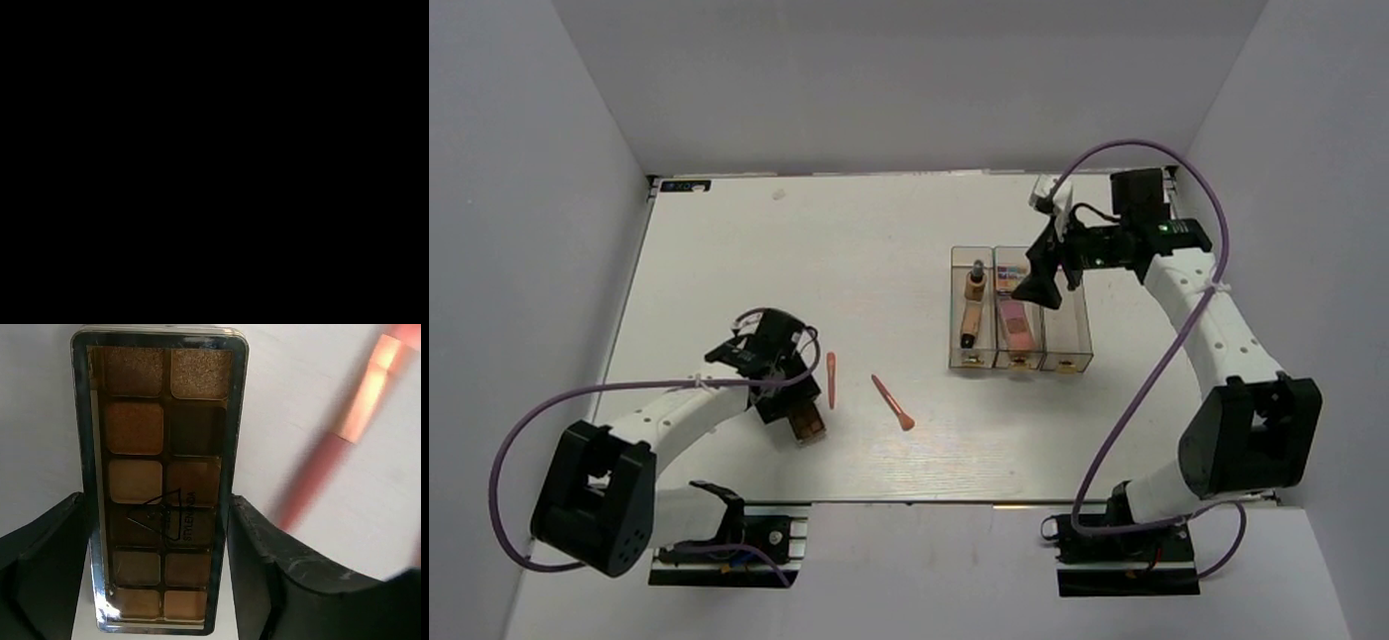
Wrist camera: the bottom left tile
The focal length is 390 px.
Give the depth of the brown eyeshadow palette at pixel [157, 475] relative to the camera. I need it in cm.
13.9 centimeters
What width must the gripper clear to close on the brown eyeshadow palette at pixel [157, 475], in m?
0.053 meters
